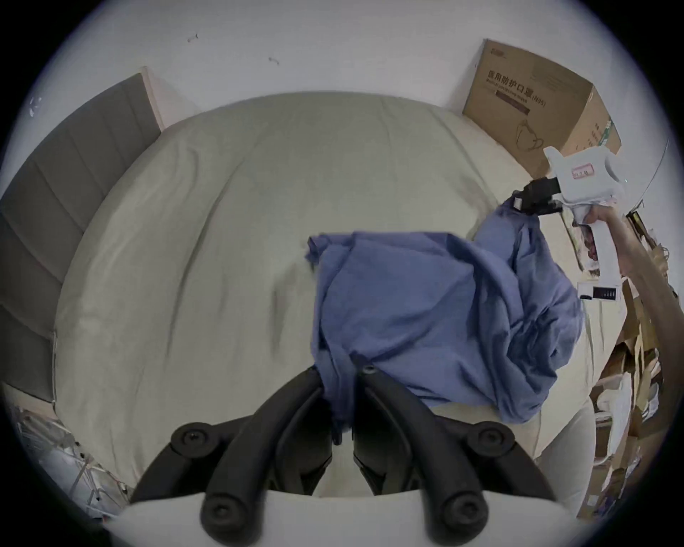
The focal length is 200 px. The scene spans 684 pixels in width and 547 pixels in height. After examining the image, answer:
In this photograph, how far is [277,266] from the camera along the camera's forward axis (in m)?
0.211

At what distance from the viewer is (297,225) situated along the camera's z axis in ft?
0.782

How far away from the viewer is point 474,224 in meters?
0.269

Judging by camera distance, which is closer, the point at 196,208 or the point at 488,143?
the point at 196,208

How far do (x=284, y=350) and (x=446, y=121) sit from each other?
867mm

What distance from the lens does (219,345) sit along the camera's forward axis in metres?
0.166

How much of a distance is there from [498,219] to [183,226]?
1.628 ft

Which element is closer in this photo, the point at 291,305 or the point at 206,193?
the point at 291,305

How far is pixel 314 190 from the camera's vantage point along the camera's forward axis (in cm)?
27.2

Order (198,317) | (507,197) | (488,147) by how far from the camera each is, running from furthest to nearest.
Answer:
(488,147), (507,197), (198,317)

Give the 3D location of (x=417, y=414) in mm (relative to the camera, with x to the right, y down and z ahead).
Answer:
(25, 47, 55)

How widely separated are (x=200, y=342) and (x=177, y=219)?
8.00 inches

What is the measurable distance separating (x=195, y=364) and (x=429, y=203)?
14.32 inches

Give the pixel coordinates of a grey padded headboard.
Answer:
(56, 184)

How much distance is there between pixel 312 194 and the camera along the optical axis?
0.267m

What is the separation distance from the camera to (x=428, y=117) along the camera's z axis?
532 millimetres

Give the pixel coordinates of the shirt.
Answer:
(426, 307)

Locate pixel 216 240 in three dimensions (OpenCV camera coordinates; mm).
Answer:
(-158, -43, 222)

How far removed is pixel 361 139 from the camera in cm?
36.7
